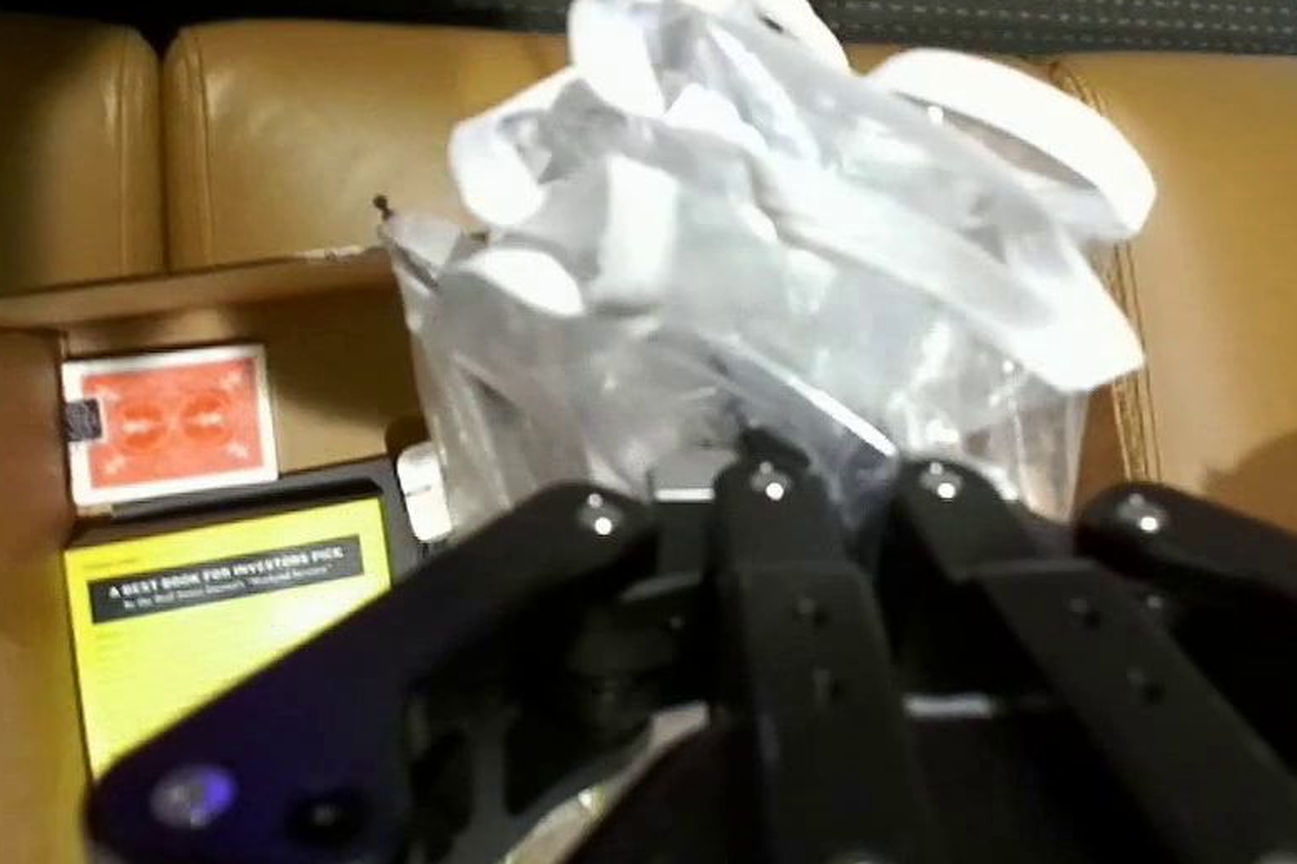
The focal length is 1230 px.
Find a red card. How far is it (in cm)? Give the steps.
Pixel: (183, 440)
Opposite edges: (97, 431), (270, 414)
Size in the image = √((270 - 97)² + (431 - 414)²) = 174 px
True size ≈ 7.9 cm
Distance = focal length × true size / size in the image = 1230 × 7.9 / 174 = 55.8 cm
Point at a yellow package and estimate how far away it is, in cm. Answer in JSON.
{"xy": [198, 599], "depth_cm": 56.0}
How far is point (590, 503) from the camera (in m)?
0.12
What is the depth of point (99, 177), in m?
0.63
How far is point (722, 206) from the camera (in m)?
0.15
